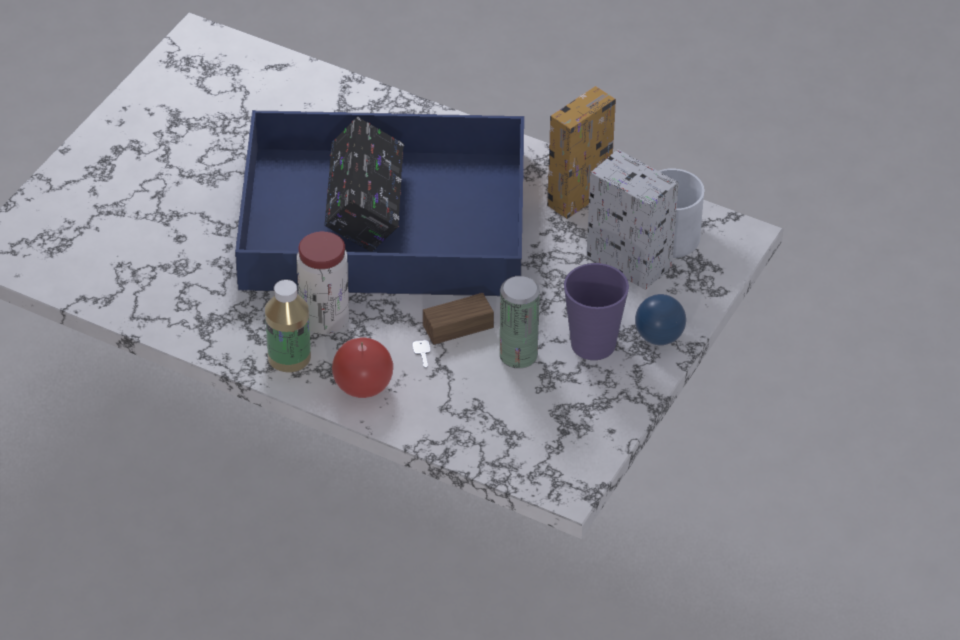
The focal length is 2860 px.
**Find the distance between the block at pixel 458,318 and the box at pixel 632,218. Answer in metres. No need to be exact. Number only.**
0.3

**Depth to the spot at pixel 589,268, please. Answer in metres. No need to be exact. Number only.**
3.9

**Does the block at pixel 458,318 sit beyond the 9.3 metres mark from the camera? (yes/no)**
No.

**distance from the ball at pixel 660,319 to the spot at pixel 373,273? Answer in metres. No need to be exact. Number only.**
0.4

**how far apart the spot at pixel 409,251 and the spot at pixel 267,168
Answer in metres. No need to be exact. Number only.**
0.3

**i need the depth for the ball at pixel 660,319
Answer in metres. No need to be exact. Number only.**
3.9

